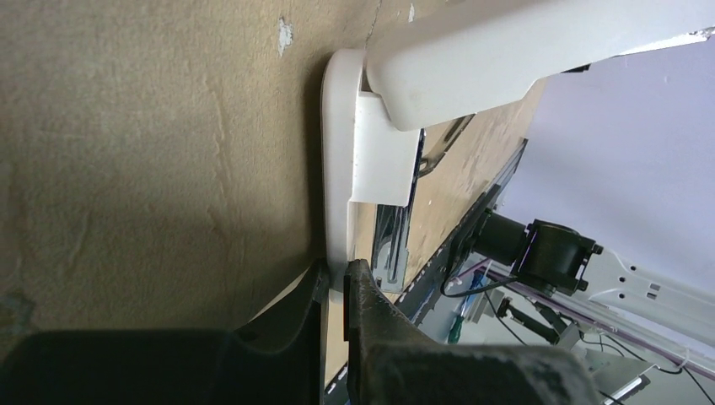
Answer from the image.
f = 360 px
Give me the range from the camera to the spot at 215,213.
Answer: The spot at 215,213 lies at roughly 0.095 m from the camera.
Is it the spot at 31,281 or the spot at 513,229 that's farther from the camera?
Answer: From the camera's viewpoint, the farther of the spot at 31,281 and the spot at 513,229 is the spot at 513,229.
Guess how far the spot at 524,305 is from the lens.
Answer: The z-distance from the camera to the spot at 524,305 is 1.363 m.
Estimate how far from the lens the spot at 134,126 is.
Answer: Relative to the camera, the spot at 134,126 sits at a depth of 0.069 m.
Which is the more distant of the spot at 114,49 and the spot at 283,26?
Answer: Of the spot at 114,49 and the spot at 283,26, the one with the larger depth is the spot at 283,26.
